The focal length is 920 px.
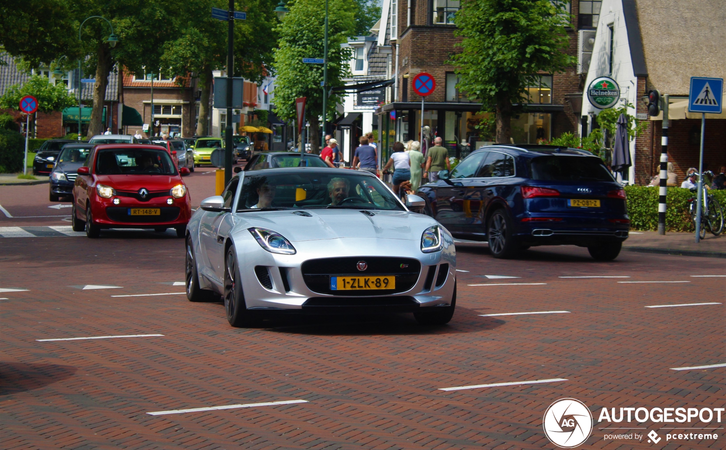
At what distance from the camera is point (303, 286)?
723 centimetres

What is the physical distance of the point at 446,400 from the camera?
5.44 metres

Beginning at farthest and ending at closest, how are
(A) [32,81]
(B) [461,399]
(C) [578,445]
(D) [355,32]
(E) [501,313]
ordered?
(A) [32,81] > (D) [355,32] > (E) [501,313] > (B) [461,399] > (C) [578,445]

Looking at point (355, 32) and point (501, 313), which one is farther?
point (355, 32)

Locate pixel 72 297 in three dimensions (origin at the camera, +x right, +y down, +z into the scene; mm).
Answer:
(-3110, 779, 9852)

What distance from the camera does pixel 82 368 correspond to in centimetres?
630

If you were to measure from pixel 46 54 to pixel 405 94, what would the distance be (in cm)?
1521

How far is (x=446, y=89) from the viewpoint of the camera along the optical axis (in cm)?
3859

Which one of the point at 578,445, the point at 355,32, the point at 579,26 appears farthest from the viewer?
the point at 355,32

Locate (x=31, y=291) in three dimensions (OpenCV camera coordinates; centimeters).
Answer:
(-373, 74, 1034)

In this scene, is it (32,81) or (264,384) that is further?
(32,81)

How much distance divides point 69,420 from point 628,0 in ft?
92.1

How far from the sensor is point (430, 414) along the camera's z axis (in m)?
5.12

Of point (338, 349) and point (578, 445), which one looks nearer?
point (578, 445)

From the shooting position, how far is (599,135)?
74.7 ft

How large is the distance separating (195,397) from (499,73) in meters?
21.4

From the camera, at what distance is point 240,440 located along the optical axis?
462 centimetres

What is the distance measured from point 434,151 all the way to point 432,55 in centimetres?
1646

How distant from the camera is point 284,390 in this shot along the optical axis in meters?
5.64

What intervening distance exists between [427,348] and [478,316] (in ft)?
5.86

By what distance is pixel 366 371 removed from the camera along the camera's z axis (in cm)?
620

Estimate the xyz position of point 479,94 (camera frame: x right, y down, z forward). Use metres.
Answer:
(3.32, -3.72, 26.27)

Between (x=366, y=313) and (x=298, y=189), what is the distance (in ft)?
5.48
